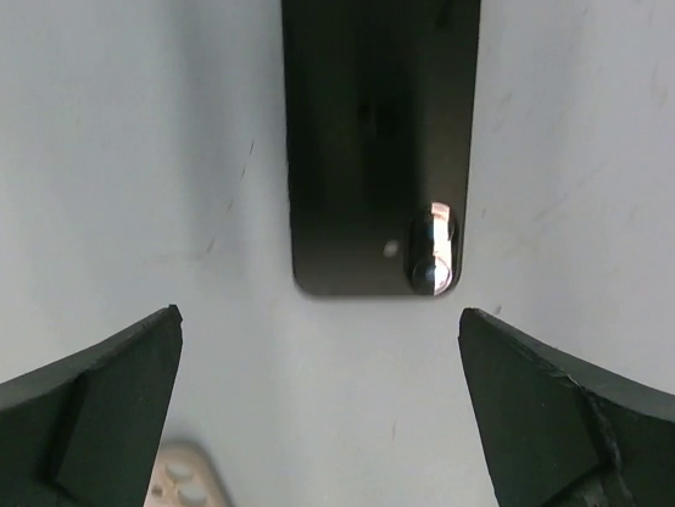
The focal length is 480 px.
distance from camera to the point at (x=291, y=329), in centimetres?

21.5

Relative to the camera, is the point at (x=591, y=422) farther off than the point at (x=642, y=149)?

No.

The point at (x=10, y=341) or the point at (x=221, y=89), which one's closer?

point at (x=221, y=89)

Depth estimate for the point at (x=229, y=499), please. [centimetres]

24.5

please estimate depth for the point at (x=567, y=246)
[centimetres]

20.4

